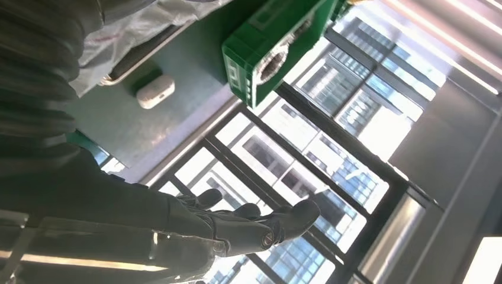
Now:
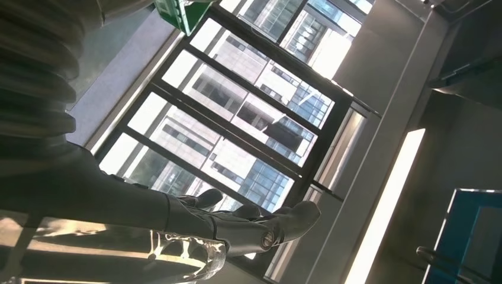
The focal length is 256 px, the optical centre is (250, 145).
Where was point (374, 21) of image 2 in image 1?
[439, 108]
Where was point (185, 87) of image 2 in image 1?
[234, 145]
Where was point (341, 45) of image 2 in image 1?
[399, 127]
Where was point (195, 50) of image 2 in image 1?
[250, 114]
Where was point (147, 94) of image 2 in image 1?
[199, 148]
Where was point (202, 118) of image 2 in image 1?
[246, 179]
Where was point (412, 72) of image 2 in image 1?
[485, 166]
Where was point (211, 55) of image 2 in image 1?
[264, 119]
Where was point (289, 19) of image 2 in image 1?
[345, 96]
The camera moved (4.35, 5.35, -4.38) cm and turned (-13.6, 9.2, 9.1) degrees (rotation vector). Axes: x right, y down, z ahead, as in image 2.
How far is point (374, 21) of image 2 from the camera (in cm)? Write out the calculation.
In image 1: (439, 108)
Lens distortion: small
With the camera's turn undone = (439, 108) rotated by (13.6, -9.2, -9.1) degrees = (381, 23)
Disparity in x = 381 - 374 = 7 px, too small to triangulate
Depth ≈ 302.4 cm
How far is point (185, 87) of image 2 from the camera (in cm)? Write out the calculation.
In image 1: (234, 145)
Lens distortion: small
With the camera's turn undone = (234, 145) rotated by (13.6, -9.2, -9.1) degrees = (186, 89)
Disparity in y = 89 - 87 = 2 px, too small to triangulate
Depth ≈ 297.9 cm
